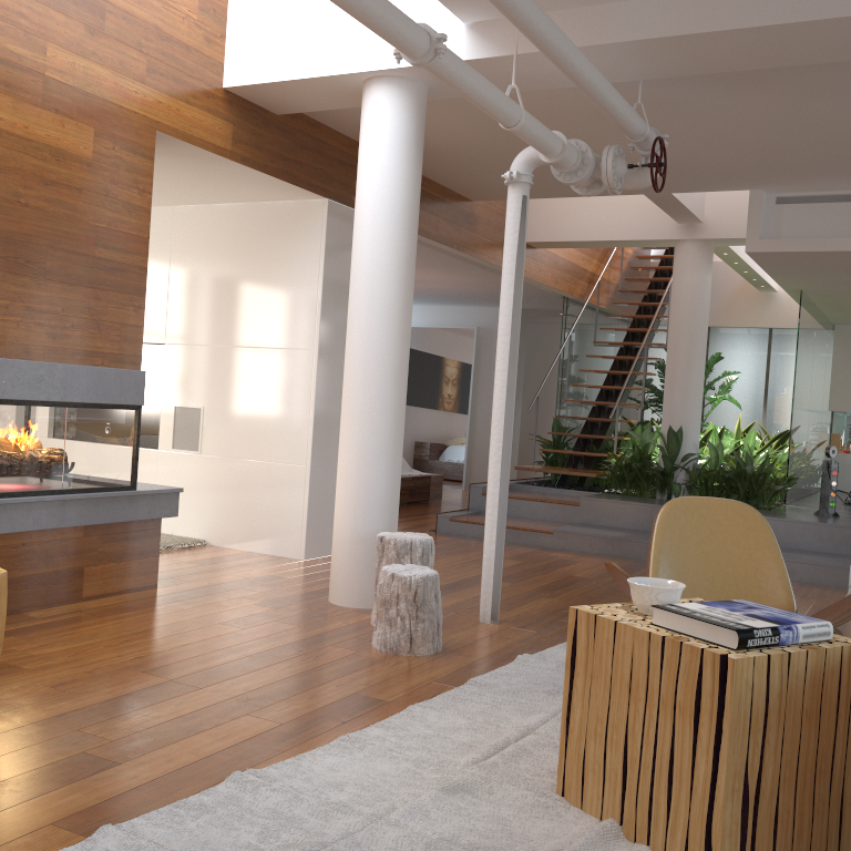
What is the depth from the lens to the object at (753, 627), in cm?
241.0
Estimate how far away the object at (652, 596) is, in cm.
259.2
